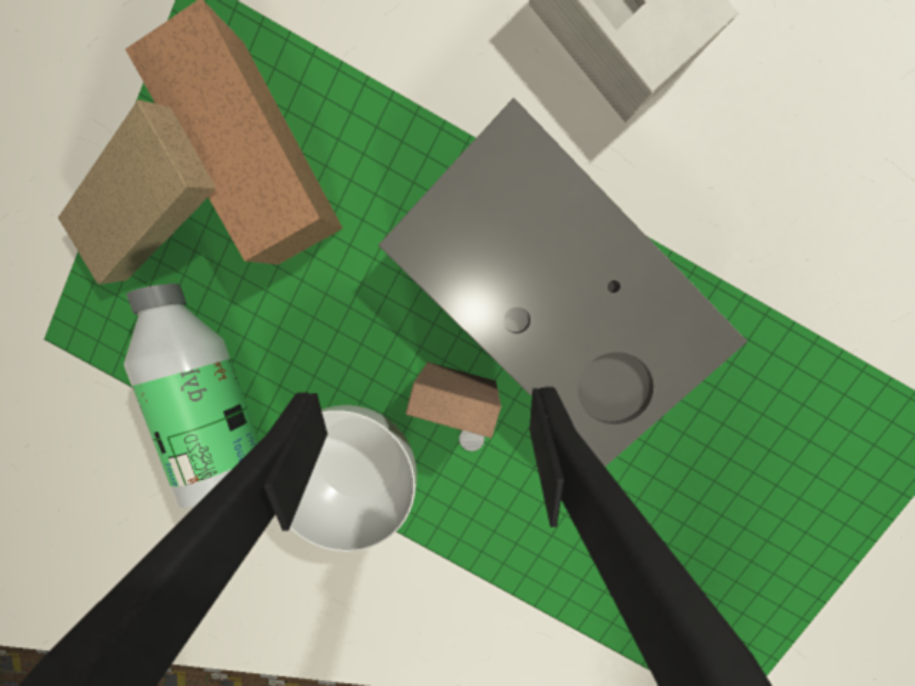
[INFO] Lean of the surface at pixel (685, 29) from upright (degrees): 90
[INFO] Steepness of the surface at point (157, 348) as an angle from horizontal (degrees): 34
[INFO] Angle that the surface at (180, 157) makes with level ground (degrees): 68
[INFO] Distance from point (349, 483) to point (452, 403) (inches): 5
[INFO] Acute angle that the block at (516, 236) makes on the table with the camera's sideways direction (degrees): 44
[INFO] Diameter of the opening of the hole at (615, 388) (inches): 2
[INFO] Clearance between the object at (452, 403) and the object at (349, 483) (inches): 1
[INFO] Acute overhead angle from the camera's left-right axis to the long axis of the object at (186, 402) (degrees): 75
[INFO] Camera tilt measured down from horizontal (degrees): 81
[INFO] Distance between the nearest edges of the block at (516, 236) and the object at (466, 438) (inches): 2
